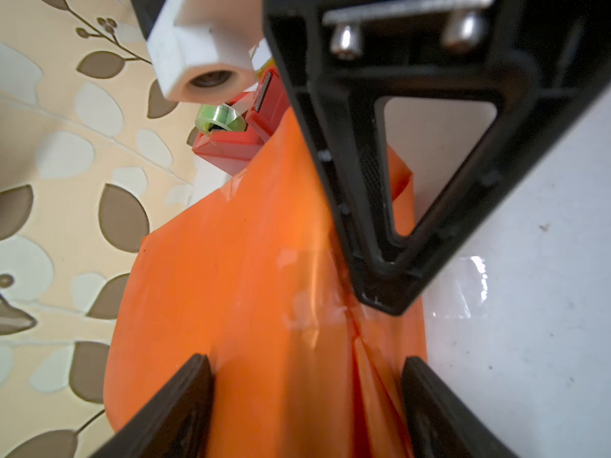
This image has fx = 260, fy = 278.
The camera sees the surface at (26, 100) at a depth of 39.2 cm.
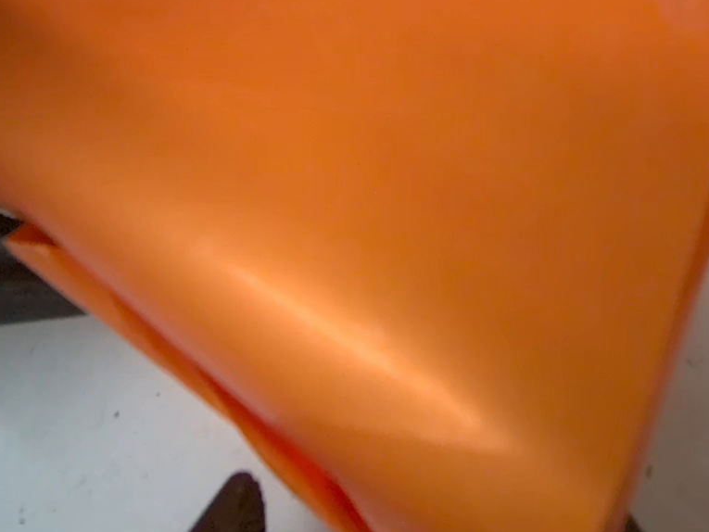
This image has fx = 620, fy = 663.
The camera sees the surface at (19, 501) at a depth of 13.5 cm.
